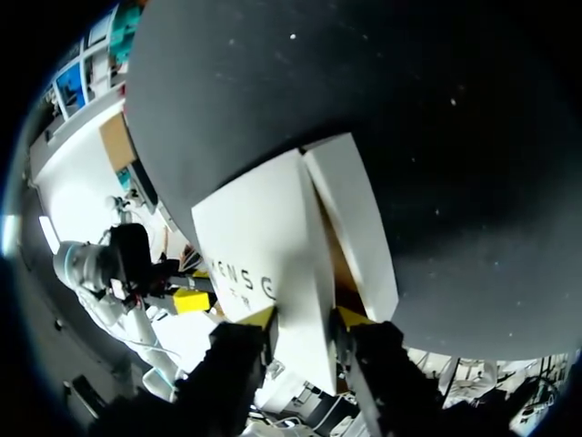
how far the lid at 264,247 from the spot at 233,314 ~132 millimetres.
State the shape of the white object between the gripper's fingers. It is a rectangular box shape with flat faces and straight edges.
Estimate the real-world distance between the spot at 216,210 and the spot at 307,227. ~97 millimetres.
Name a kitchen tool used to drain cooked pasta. A colander
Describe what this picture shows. A wrist-camera view shows a two-fingered gripper with yellow pads at a partly open white box with dark lettering on a dark surface, with a white robot arm and a cluttered workspace in the background.
